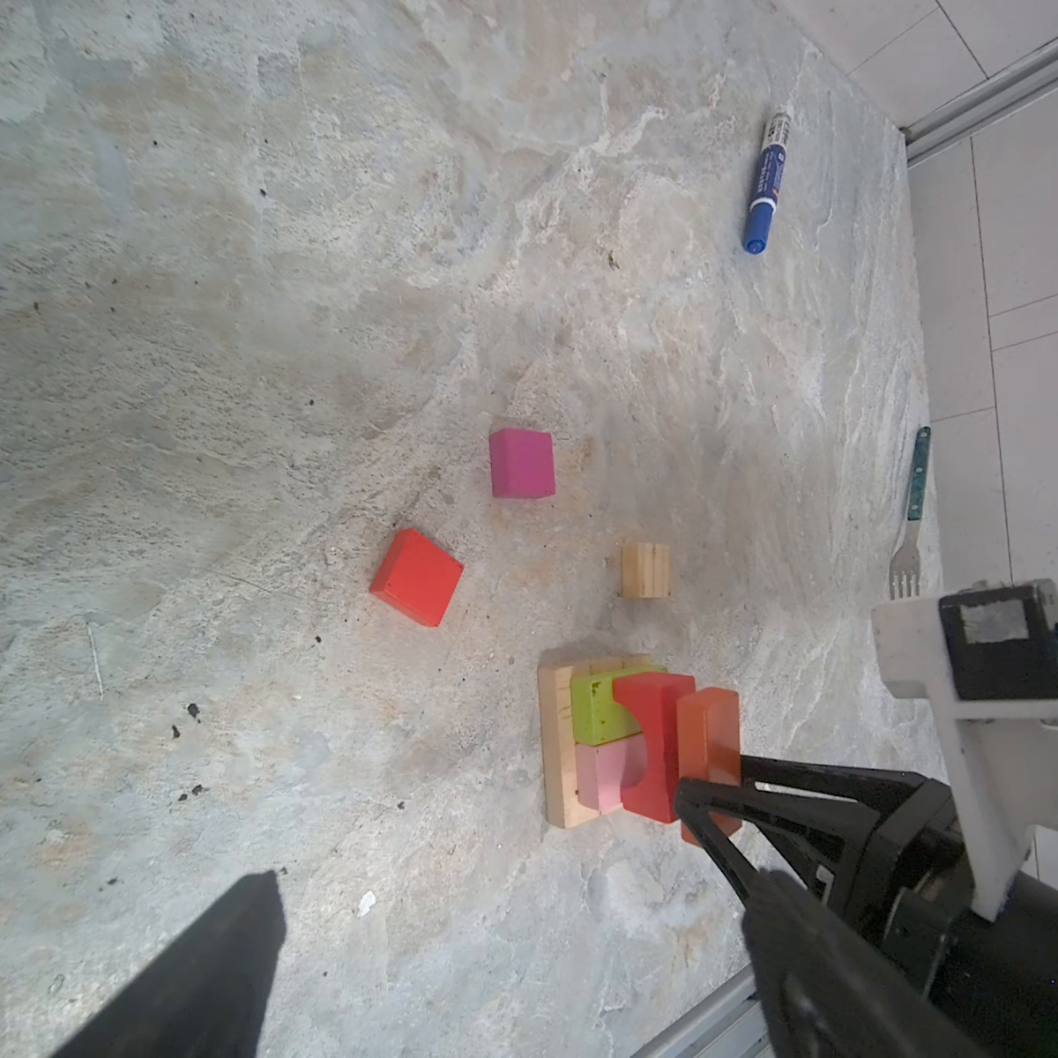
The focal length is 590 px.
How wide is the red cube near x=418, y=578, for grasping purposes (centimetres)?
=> 3.4 centimetres
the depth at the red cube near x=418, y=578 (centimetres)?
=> 25.4 centimetres
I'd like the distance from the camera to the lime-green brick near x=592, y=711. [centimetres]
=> 29.2 centimetres
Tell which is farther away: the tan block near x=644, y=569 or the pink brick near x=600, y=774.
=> The tan block
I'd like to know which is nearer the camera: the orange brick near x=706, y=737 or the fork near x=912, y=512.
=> The orange brick
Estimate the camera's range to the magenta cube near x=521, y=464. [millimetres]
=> 292 millimetres
